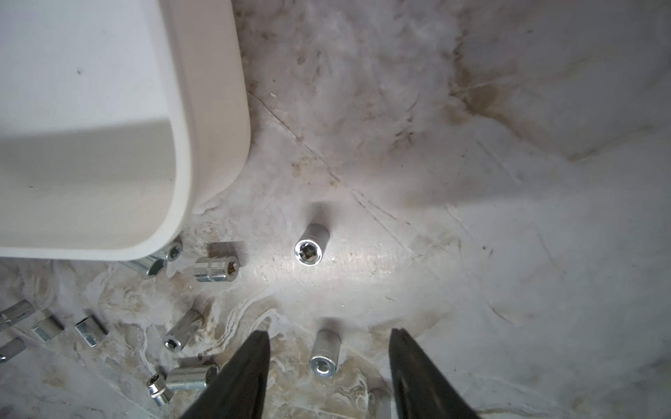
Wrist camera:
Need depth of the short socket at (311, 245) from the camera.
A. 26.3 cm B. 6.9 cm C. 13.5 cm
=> C. 13.5 cm
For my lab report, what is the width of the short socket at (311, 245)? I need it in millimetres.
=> 15 mm
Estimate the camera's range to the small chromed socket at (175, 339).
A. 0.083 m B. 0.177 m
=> B. 0.177 m
